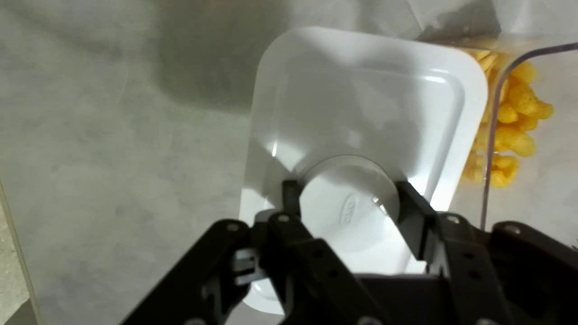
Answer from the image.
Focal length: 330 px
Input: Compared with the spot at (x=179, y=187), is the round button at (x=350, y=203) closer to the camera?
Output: Yes
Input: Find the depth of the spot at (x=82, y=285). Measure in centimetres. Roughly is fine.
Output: 45 centimetres
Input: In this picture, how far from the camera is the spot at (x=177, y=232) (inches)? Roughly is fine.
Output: 16 inches
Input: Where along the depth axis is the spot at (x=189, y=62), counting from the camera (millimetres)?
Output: 335 millimetres
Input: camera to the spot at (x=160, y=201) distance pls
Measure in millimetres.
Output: 401 millimetres
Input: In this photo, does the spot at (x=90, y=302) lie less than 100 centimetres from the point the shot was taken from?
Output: Yes
